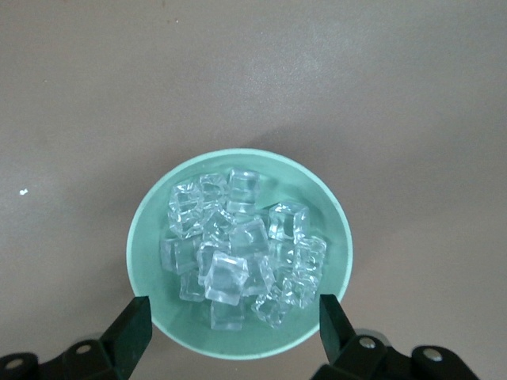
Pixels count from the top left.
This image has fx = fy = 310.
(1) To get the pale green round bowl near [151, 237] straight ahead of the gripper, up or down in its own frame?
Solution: up
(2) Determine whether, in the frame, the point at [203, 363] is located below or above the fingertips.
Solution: below
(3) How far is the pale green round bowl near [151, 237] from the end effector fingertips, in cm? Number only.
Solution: 7.1
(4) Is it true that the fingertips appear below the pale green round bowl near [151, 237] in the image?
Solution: yes
